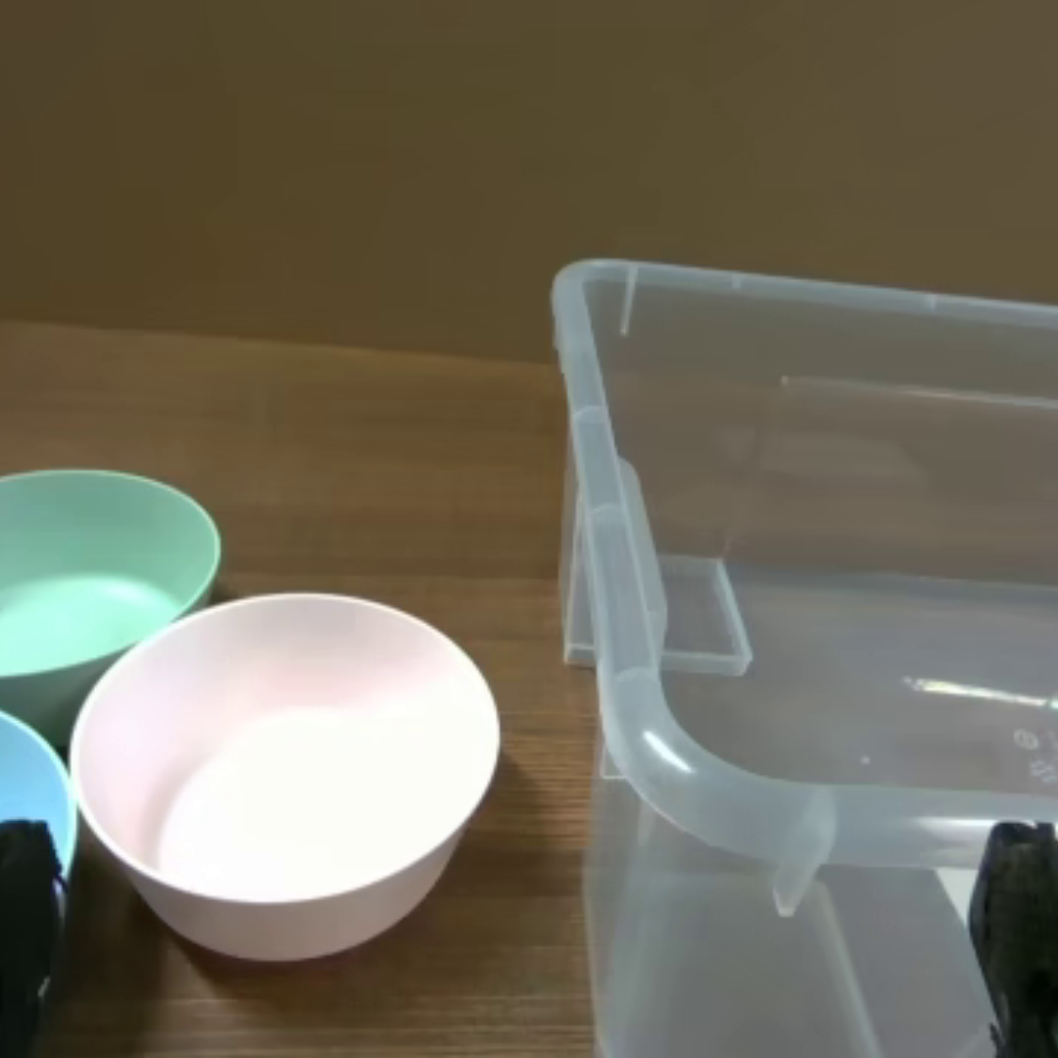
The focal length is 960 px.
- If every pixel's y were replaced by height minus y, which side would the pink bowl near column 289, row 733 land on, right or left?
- left
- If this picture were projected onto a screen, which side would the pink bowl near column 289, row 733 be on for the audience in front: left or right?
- left
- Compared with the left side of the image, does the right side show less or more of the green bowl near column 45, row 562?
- less
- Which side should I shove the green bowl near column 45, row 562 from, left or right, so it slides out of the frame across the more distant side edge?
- left
